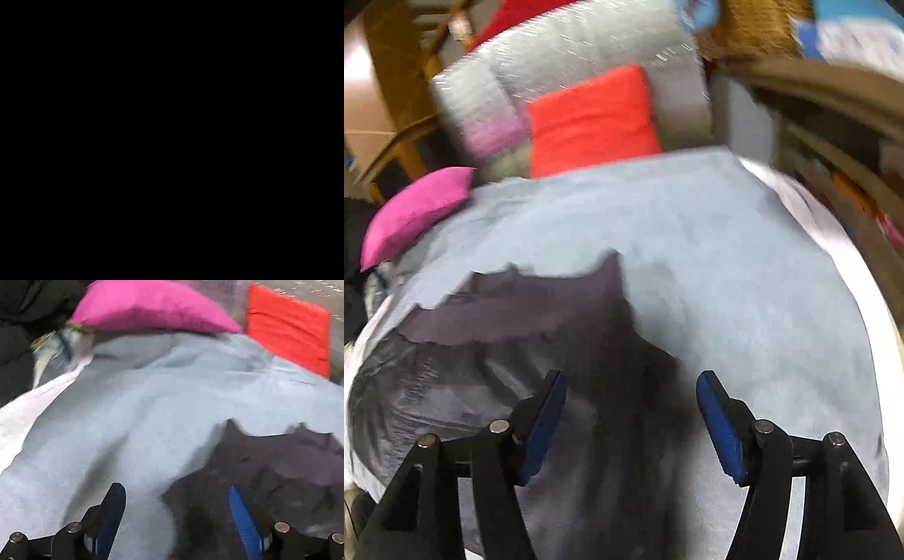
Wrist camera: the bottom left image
What distance separates the dark quilted jacket near column 329, row 498 from the camera? No need to be exact.
About 19 centimeters
Range to the pink pillow near column 150, row 303? No need to be exact.
About 39 centimeters
Checking: how far is the grey bed sheet near column 126, row 421 from my camera right now? No need to be exact.
About 33 centimeters
